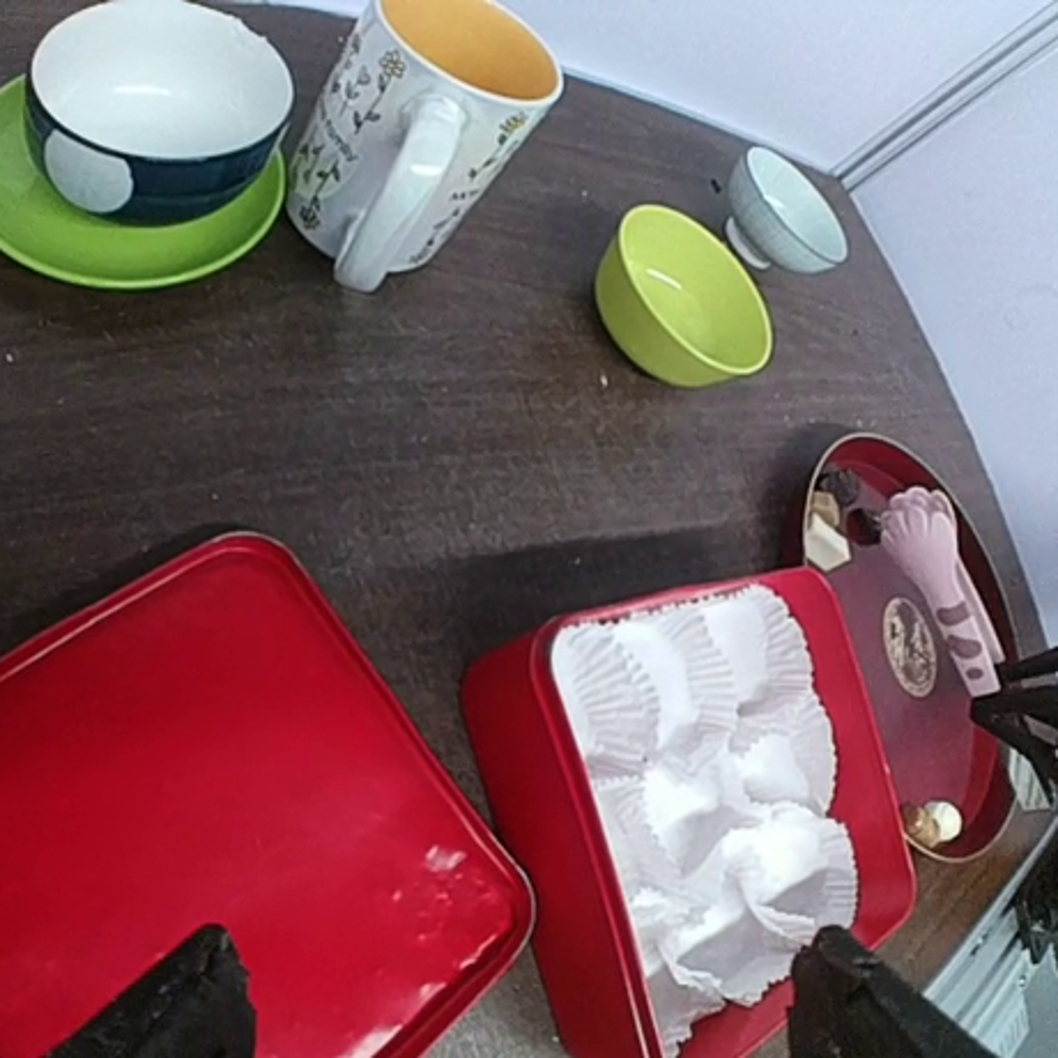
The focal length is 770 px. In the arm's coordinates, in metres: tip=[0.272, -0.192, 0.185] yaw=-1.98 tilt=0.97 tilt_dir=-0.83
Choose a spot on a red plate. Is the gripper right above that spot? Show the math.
Red plate: at (189, 757)
Going straight down, the gripper lands at: (250, 919)
Gap right in the picture ≈ -0.026 m
Gap up in the picture ≈ 0.052 m
Picture right, in the arm's axes = (cos(yaw), sin(yaw)) = (cos(-1.98), sin(-1.98)) = (-0.398, -0.917)
Picture up, in the arm's axes = (-sin(yaw), cos(yaw)) = (0.917, -0.398)
Move = gap right × picture right + gap up × picture up = -0.026 × (-0.398, -0.917) + 0.052 × (0.917, -0.398) = (0.058, 0.003) m
Target = tip + move = (0.272, -0.192) + (0.058, 0.003) = (0.330, -0.189) m
Distance to move = √(0.058² + 0.003²) = 0.058 m
Lined up (within 0.02 m)? 0.058 ≥ 0.02, so no
